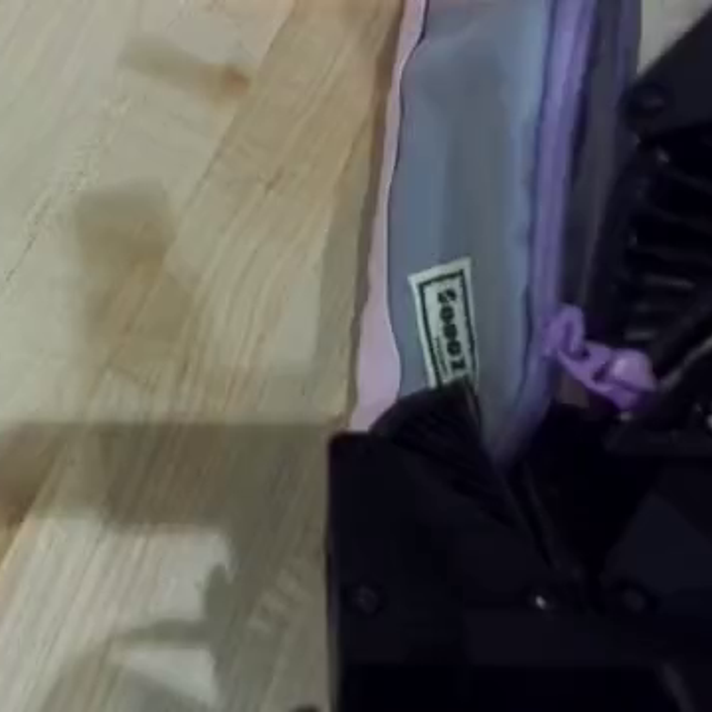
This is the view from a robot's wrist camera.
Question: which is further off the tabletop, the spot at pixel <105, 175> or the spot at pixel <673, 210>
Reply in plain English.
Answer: Of the spot at pixel <105, 175> and the spot at pixel <673, 210>, the spot at pixel <673, 210> is higher.

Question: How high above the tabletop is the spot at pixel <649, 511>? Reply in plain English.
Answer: Relative to the tabletop, the height of the spot at pixel <649, 511> is 137 millimeters.

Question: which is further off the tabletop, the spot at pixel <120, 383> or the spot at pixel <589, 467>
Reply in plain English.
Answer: Of the spot at pixel <120, 383> and the spot at pixel <589, 467>, the spot at pixel <589, 467> is higher.

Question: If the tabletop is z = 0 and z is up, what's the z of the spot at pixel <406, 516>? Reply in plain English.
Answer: Relative to the tabletop, the height of the spot at pixel <406, 516> is 131 millimeters.

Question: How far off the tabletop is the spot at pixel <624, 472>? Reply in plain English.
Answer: Relative to the tabletop, the height of the spot at pixel <624, 472> is 122 millimeters.

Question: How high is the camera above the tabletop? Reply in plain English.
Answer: The lens's height over the tabletop is 241 millimeters.

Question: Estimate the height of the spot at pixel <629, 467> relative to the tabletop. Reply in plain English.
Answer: Measured up from the tabletop, the spot at pixel <629, 467> is at 121 millimeters.

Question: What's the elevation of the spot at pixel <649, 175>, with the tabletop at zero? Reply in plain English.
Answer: The spot at pixel <649, 175> is 126 millimeters above the tabletop.

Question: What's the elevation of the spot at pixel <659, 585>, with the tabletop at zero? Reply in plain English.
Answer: Relative to the tabletop, the height of the spot at pixel <659, 585> is 146 millimeters.

